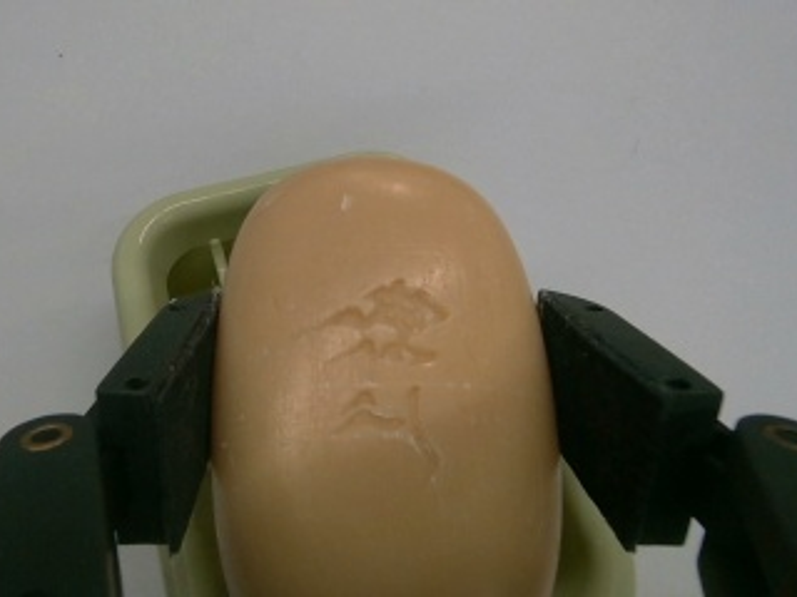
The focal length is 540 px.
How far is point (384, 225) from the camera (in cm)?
8.9
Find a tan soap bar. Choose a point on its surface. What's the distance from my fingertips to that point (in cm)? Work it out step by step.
Where the fingertips would meet: at (367, 334), depth ~ 11.4 cm
Tan soap bar: at (384, 458), depth ~ 7.4 cm
Ahead = object depth - fingertip depth = 7.4 - 11.4 = -4.0 cm
Right of the fingertips ~ -0.1 cm
Down from the fingertips ~ 1.4 cm
Total distance = sqrt(ahead**2 + right**2 + down**2) = sqrt((-4.0)**2 + (-0.1)**2 + 1.4**2) = 4.2 cm
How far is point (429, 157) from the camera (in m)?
0.188
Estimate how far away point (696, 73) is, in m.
0.210
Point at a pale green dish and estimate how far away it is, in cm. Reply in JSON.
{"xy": [175, 242], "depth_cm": 13.9}
